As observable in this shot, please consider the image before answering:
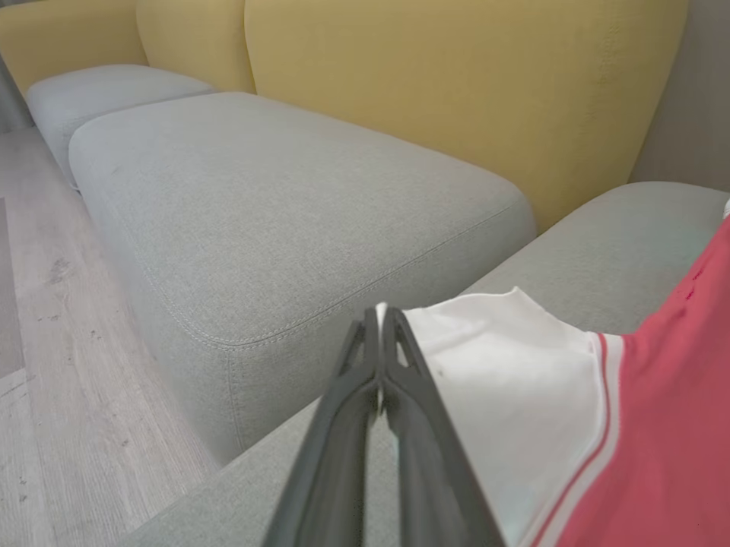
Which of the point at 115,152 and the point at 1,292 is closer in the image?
the point at 115,152

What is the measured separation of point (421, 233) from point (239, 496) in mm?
343

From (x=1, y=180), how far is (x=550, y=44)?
2191 mm

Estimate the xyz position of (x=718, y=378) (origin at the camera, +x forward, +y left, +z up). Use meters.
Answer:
(0.213, -0.219, -0.065)

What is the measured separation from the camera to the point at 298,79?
1064 millimetres

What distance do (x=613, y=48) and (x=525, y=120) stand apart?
0.146 metres

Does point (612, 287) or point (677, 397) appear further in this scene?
point (612, 287)

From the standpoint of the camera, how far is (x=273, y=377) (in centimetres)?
35.8

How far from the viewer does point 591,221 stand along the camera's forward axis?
1.443 feet

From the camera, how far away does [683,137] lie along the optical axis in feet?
2.255

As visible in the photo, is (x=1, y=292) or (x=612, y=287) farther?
(x=1, y=292)

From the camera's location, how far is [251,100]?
1.050 meters

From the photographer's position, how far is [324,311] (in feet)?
1.255

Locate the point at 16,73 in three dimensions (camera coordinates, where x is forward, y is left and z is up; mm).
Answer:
(1783, 1676, 966)

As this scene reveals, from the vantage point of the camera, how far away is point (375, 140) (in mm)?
730

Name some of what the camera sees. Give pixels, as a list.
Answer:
- white sleeve (522, 381)

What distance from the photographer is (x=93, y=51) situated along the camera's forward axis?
1860mm

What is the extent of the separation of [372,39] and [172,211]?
1.862 ft
